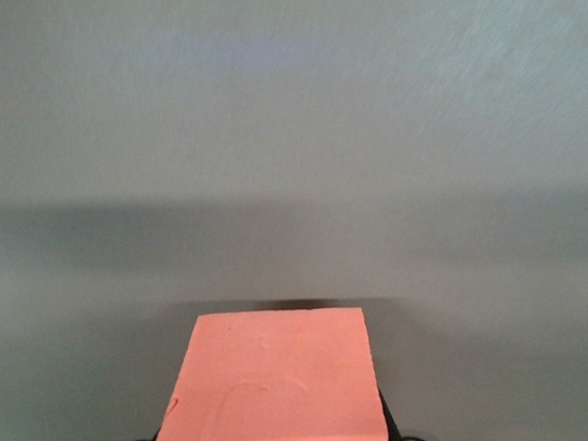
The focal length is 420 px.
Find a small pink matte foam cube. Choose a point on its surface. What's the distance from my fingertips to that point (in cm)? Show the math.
Where the fingertips would meet: pixel (284, 403), depth ≈ 16.4 cm
Small pink matte foam cube: pixel (274, 425), depth ≈ 11.4 cm
Forward = object depth − fingertip depth = 11.4 − 16.4 = -5.0 cm
Right of the fingertips ≈ 0.0 cm
Down from the fingertips ≈ -1.2 cm
Total distance = √(forward² + right² + down²) = √((-5.0)² + 0.0² + (-1.2)²) = 5.1 cm
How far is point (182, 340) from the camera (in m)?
0.193
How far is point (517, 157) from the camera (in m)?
0.162
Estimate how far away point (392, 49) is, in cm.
15.4
